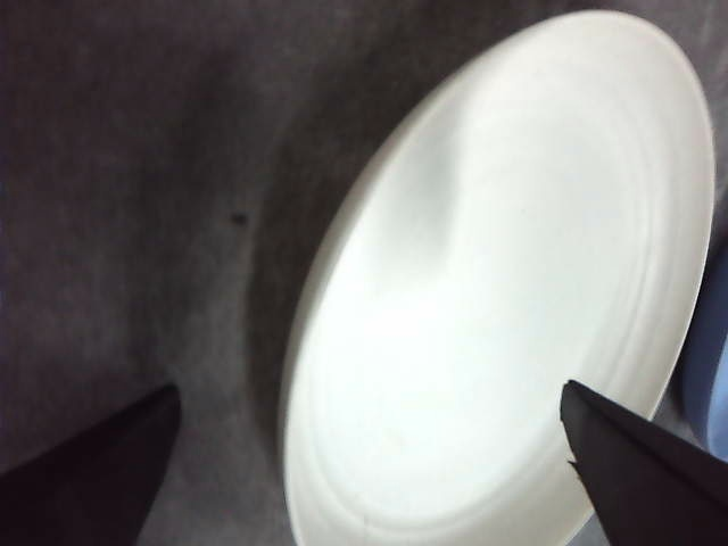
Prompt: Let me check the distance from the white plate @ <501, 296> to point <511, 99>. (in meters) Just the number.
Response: 0.068

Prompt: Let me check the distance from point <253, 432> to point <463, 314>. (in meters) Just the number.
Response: 0.077

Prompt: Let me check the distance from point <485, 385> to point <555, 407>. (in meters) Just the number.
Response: 0.054

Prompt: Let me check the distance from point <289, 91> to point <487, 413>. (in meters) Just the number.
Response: 0.139

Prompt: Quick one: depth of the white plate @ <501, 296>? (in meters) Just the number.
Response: 0.184

